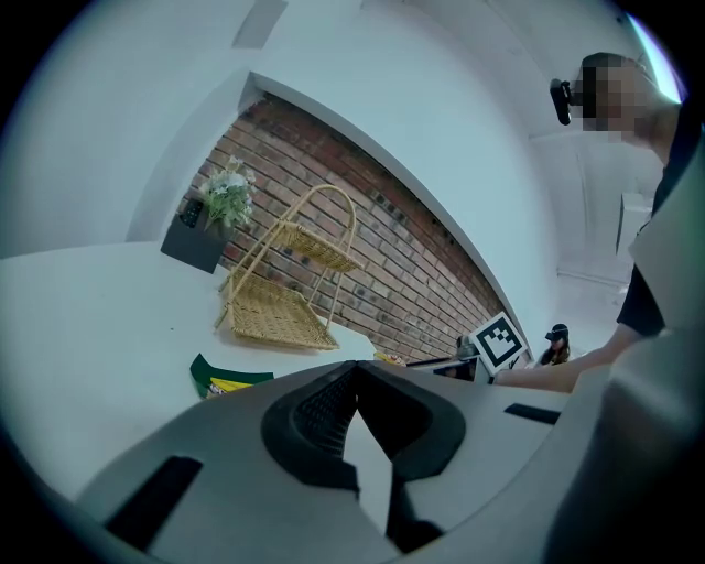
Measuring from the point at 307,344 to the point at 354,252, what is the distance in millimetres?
508

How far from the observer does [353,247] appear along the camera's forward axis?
0.72 metres

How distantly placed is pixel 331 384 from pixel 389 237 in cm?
76.0

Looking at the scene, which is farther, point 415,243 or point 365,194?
point 415,243

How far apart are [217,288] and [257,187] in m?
0.43

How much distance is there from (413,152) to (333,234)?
48.1 cm

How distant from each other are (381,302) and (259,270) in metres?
0.57

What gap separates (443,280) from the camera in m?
0.93

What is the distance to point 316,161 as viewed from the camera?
58.9cm

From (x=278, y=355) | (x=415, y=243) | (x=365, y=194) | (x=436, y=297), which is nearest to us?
(x=278, y=355)

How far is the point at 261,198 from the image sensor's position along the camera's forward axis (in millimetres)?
556

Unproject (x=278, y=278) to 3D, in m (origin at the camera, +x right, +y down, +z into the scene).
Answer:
(-0.305, -0.016, 0.641)

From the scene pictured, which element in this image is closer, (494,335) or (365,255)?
(494,335)

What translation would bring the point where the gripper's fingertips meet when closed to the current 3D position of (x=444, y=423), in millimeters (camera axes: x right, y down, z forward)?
(21, -9, -71)

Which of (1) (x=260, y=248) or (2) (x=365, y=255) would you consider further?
(2) (x=365, y=255)

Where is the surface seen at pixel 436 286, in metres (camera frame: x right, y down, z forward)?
(0.492, 0.029, 0.927)

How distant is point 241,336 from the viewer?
0.20 m

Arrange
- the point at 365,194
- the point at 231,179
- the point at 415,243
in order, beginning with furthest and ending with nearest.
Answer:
the point at 415,243 → the point at 365,194 → the point at 231,179

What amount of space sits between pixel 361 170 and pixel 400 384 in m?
0.80

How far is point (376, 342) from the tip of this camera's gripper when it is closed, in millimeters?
809

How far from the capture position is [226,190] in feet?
1.13

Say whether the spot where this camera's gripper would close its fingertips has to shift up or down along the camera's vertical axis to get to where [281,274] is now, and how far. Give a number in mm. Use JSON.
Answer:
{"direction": "up", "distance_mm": 83}

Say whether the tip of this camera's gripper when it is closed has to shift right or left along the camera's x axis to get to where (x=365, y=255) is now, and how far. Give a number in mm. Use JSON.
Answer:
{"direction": "right", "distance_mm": 44}

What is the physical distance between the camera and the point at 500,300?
1.17 meters

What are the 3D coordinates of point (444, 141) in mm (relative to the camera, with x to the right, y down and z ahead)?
(429, -665, 590)

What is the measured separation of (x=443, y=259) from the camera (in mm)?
901

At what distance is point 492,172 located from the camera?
28.69 inches
